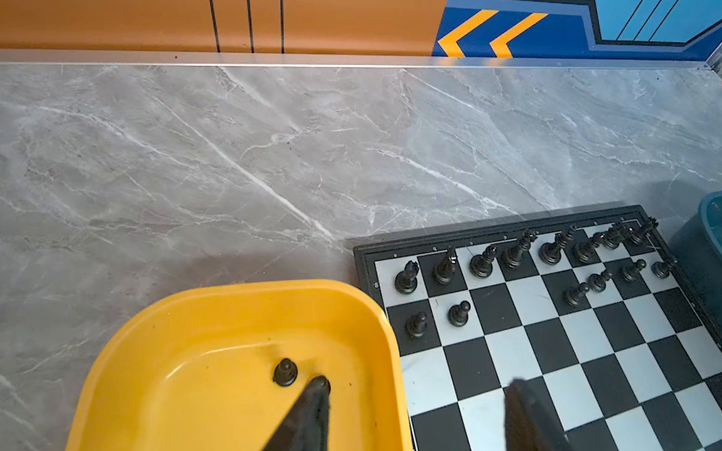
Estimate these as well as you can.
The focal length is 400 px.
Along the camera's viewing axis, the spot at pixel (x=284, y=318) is 29.9 cm out.
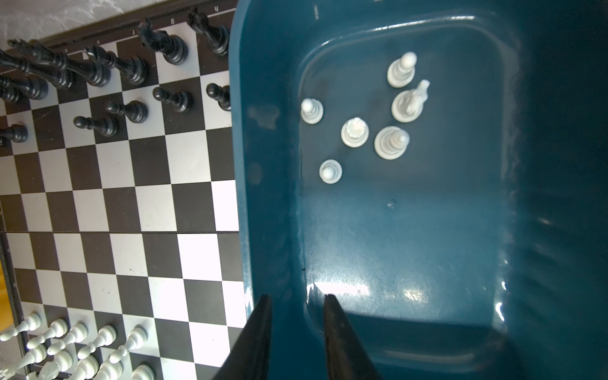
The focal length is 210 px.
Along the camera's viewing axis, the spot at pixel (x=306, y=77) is 15.0 cm out.
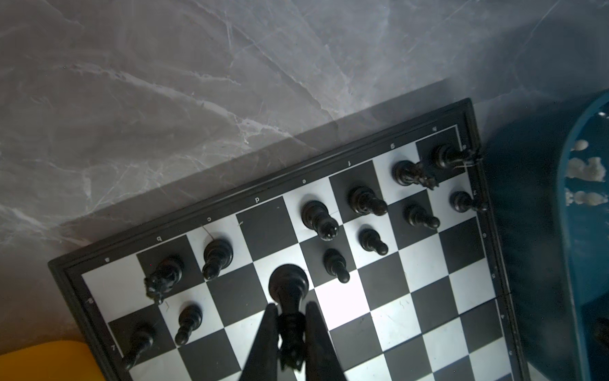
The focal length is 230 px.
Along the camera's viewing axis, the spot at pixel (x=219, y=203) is 15.6 cm out.
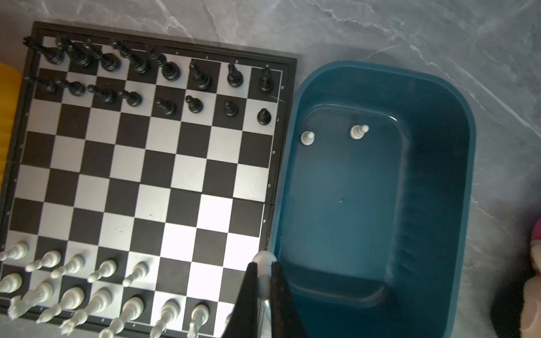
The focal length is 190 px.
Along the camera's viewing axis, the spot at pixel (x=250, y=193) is 21.3 cm out.
